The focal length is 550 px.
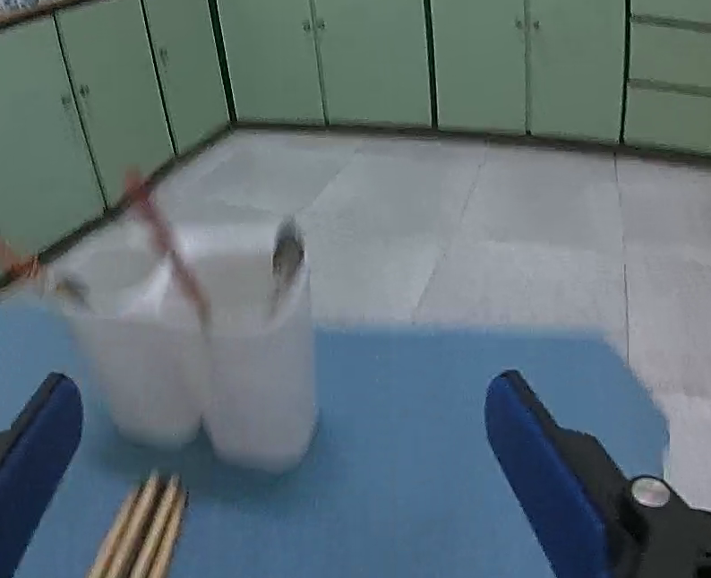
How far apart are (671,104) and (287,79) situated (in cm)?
151.6

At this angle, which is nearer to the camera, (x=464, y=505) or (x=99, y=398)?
(x=464, y=505)

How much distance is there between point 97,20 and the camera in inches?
58.53

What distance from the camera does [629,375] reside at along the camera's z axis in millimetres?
381

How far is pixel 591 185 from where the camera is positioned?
5.466 feet

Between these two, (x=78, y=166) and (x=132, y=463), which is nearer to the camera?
(x=132, y=463)

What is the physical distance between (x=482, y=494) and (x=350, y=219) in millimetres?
1360

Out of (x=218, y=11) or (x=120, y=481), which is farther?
(x=218, y=11)

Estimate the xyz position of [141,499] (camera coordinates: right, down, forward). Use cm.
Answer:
(-12.6, 13.1, 29.9)

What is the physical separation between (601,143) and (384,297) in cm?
113.2

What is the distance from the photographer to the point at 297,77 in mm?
2127

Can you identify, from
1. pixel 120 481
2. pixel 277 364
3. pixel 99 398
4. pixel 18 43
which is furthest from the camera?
pixel 18 43

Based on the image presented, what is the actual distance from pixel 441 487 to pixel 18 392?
33.0 cm

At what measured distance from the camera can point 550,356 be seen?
1.272ft

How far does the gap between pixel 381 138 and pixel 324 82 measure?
32.1 centimetres

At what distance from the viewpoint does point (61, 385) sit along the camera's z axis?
0.101 m

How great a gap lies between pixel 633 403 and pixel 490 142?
180.3cm

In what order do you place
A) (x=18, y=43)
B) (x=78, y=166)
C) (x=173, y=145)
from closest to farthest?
(x=18, y=43)
(x=78, y=166)
(x=173, y=145)

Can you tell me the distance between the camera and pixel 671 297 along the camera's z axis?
118.6 centimetres

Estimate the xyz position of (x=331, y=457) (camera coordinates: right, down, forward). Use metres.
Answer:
(-0.013, 0.104, 0.330)

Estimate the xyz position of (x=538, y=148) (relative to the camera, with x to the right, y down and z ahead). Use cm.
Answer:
(69.8, -50.9, 193.8)

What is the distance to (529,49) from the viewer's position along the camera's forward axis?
1.725m

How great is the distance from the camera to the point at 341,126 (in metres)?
2.216
